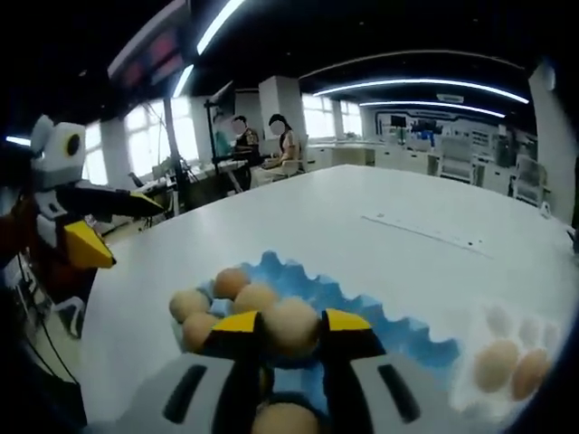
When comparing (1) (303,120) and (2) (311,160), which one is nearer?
(2) (311,160)

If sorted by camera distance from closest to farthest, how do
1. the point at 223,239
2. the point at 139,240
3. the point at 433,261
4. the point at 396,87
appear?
the point at 433,261 → the point at 223,239 → the point at 139,240 → the point at 396,87

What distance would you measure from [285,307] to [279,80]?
4.510 meters

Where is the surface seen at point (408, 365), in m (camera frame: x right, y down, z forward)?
(0.044, 0.054, 0.047)

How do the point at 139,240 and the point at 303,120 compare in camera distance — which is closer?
the point at 139,240

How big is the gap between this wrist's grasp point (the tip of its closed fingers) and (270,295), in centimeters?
3.1

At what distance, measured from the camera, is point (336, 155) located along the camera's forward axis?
2.951 metres

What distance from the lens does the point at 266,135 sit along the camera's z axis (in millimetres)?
4191

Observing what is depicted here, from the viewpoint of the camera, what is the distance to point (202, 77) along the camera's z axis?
2746 millimetres

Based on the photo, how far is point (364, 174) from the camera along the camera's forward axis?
2.405ft

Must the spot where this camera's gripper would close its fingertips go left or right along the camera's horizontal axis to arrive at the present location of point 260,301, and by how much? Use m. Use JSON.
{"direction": "left", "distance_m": 0.036}

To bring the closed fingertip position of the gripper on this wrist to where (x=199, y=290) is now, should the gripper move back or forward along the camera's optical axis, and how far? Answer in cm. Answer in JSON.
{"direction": "forward", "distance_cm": 4.9}

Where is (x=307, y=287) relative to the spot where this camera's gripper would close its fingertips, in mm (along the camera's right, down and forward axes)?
(4, 9, 57)

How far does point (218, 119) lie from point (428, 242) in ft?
6.261

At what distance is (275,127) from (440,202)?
79.34 inches

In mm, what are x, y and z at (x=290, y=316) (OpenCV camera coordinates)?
(-1, 56, 105)

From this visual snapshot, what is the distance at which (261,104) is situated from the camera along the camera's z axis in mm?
3790

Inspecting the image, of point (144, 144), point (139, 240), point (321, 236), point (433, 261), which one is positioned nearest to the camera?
point (433, 261)

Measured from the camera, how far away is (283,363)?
0.087 m

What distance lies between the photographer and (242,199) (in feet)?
1.924

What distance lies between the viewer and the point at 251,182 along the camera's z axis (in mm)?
2260

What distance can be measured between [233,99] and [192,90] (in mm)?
3313

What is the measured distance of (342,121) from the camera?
219.11 inches

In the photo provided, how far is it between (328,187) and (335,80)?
16.845 feet

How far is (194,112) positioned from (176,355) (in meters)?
4.740

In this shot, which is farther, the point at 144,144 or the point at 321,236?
the point at 144,144

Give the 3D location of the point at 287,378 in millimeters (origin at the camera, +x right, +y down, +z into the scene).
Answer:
(-3, 93, 86)
